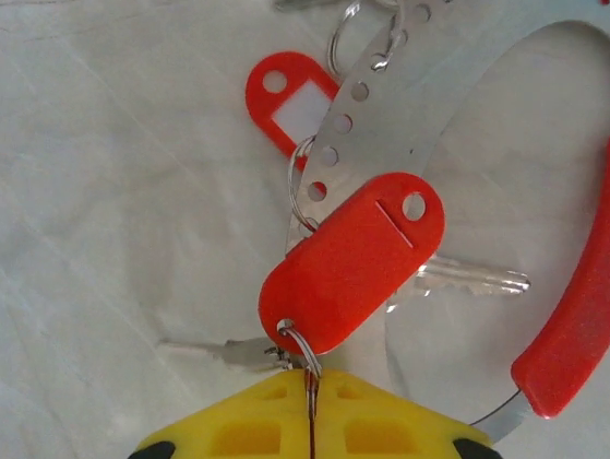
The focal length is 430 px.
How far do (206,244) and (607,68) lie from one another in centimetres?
11.9

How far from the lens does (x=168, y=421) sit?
116 millimetres

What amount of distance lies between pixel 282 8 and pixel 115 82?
4.6 centimetres

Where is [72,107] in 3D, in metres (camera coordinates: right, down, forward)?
(-0.059, -0.031, 0.108)

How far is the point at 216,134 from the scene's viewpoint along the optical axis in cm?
11.1

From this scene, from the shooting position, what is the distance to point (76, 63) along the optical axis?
0.108m

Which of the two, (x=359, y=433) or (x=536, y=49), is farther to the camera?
(x=536, y=49)

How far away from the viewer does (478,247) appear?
11.8 cm

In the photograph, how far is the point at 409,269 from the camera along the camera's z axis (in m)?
0.091

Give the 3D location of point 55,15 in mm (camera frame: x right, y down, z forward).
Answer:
(-62, -53, 106)

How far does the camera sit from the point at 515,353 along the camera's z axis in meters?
0.121

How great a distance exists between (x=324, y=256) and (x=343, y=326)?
0.050 feet

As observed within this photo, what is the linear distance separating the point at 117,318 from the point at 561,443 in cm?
13.2

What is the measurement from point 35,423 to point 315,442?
92 mm

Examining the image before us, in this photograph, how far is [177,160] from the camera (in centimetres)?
11.1

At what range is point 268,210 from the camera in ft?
0.372

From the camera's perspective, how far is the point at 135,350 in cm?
11.4

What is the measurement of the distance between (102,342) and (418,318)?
0.281 feet

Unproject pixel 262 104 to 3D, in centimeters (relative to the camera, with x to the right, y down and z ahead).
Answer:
(-1.1, -3.2, 11.0)

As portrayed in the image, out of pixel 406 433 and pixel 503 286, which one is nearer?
pixel 406 433

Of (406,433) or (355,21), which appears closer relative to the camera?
(406,433)
